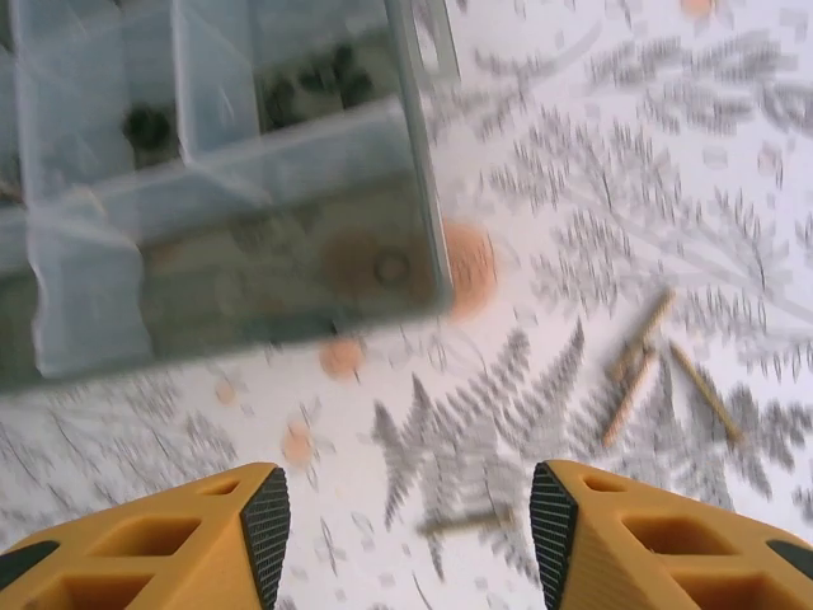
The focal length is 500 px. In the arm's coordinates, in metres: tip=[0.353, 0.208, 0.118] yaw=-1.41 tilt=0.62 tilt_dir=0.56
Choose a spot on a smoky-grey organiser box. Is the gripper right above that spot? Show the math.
Smoky-grey organiser box: at (216, 159)
Going straight down, the gripper lands at: (483, 419)
Offset right in the image ≈ -0.080 m
Offset up in the image ≈ 0.091 m
Image right, in the arm's axes = (cos(yaw), sin(yaw)) = (cos(-1.41), sin(-1.41)) = (0.160, -0.987)
Image up, in the arm's axes = (-sin(yaw), cos(yaw)) = (0.987, 0.160)
Move = offset right × image right + offset up × image up = -0.080 × (0.160, -0.987) + 0.091 × (0.987, 0.160) = (0.077, 0.094) m
Goal = tip + move = (0.353, 0.208) + (0.077, 0.094) = (0.430, 0.302) m
Length of the move = √(0.077² + 0.094²) = 0.122 m
Lined up (within 0.02 m)? 0.122 ≥ 0.02, so no
